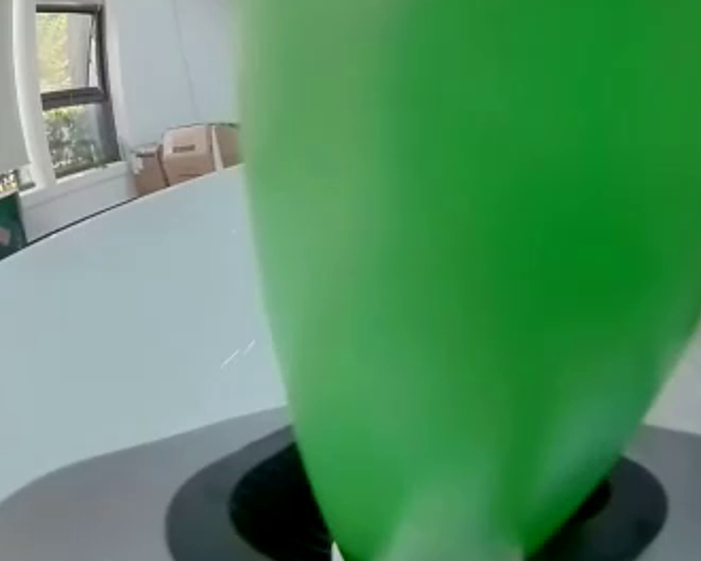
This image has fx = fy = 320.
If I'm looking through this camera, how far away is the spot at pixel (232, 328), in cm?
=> 85
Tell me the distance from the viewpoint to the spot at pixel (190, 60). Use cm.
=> 275
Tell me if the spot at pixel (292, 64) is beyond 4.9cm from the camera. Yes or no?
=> Yes.
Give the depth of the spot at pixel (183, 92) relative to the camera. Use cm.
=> 283
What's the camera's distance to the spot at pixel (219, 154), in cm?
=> 214
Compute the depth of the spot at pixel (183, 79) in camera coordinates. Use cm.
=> 277
